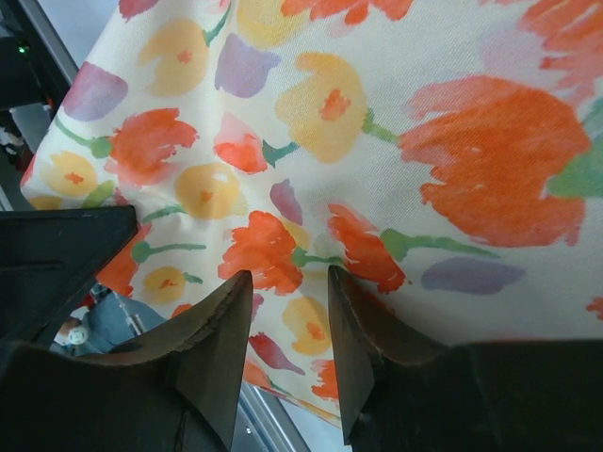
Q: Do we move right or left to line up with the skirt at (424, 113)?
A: Right.
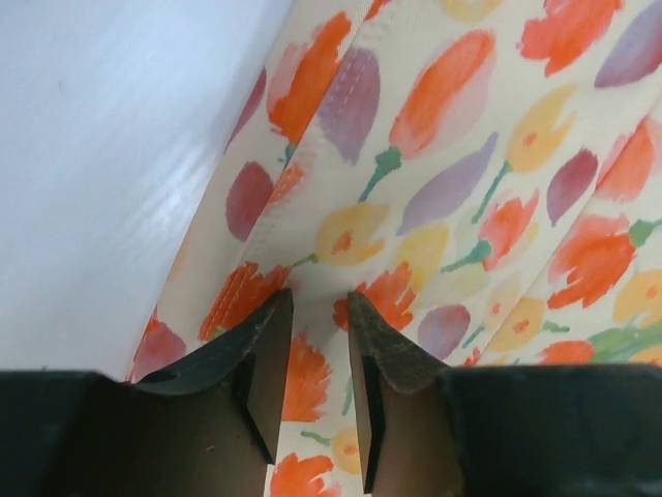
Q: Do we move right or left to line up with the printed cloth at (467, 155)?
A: Right.
